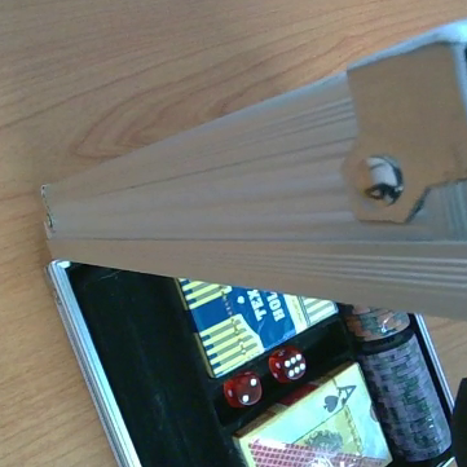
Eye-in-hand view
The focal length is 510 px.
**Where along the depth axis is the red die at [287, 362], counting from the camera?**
About 29 centimeters.

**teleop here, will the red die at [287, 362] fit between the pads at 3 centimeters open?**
yes

